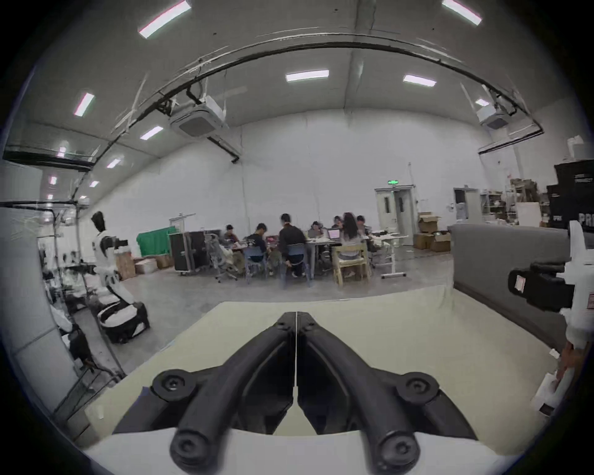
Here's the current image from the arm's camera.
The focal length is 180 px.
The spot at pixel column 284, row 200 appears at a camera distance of 6.08 m.
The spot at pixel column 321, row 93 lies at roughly 4.59 m from the camera.
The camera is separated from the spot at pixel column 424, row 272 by 2.86 m.
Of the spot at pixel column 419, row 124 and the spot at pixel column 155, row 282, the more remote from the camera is the spot at pixel column 419, row 124.
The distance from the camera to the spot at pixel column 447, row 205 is 5.27 m.
